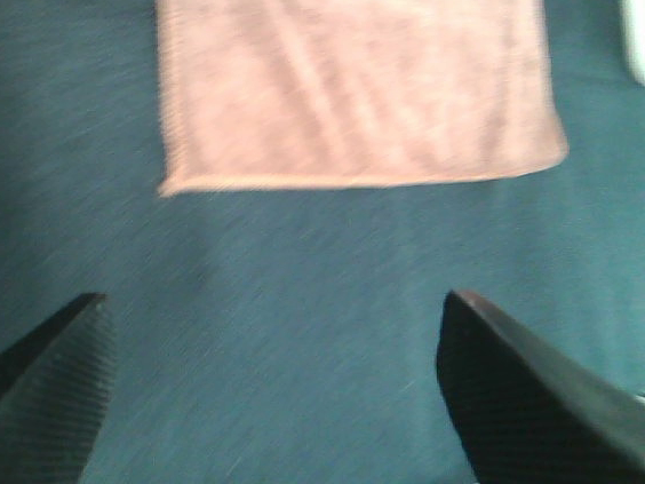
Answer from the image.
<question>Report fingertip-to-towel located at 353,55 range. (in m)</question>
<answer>0.237</answer>
